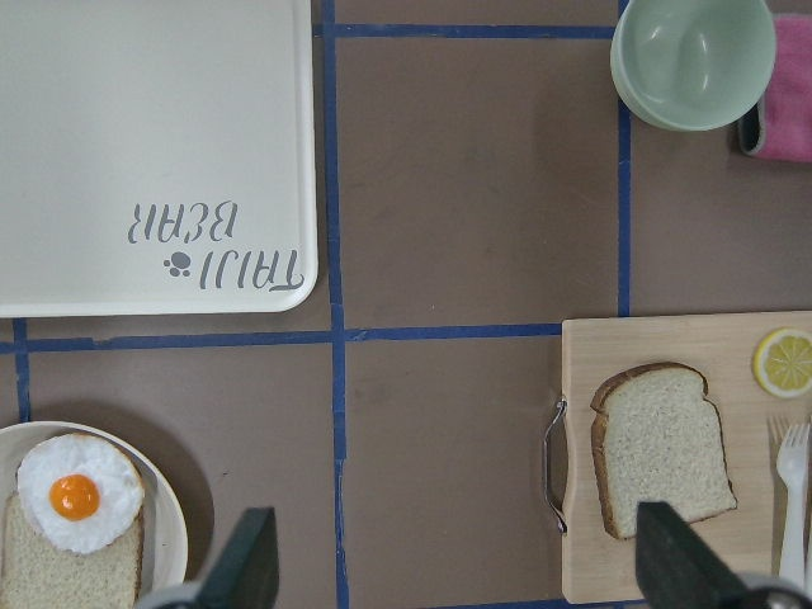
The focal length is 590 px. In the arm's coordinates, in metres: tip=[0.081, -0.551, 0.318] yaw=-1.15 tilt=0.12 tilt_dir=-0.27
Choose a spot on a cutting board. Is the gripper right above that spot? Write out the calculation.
Cutting board: pixel (714, 343)
Going straight down, the gripper lands at: (394, 369)
Offset right in the picture ≈ 0.263 m
Offset up in the picture ≈ 0.016 m
Picture right, in the arm's axes = (cos(yaw), sin(yaw)) = (cos(-1.15), sin(-1.15)) = (0.408, -0.913)
Picture up, in the arm's axes = (-sin(yaw), cos(yaw)) = (0.913, 0.408)
Move = offset right × picture right + offset up × picture up = 0.263 × (0.408, -0.913) + 0.016 × (0.913, 0.408) = (0.122, -0.234) m
Target = tip + move = (0.081, -0.551) + (0.122, -0.234) = (0.203, -0.785) m
Distance to move = √(0.122² + (-0.234)²) = 0.264 m
Lined up (within 0.02 m)? 0.264 ≥ 0.02, so no
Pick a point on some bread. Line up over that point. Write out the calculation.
Bread: pixel (657, 451)
Going straight down, the gripper lands at: (394, 369)
Offset right in the picture ≈ 0.215 m
Offset up in the picture ≈ -0.072 m
Picture right, in the arm's axes = (cos(yaw), sin(yaw)) = (cos(-1.15), sin(-1.15)) = (0.408, -0.913)
Picture up, in the arm's axes = (-sin(yaw), cos(yaw)) = (0.913, 0.408)
Move = offset right × picture right + offset up × picture up = 0.215 × (0.408, -0.913) + (-0.072) × (0.913, 0.408) = (0.022, -0.226) m
Target = tip + move = (0.081, -0.551) + (0.022, -0.226) = (0.103, -0.777) m
Distance to move = √(0.022² + (-0.226)²) = 0.227 m
Lined up before the move (within 0.02 m)? 0.227 ≥ 0.02, so no
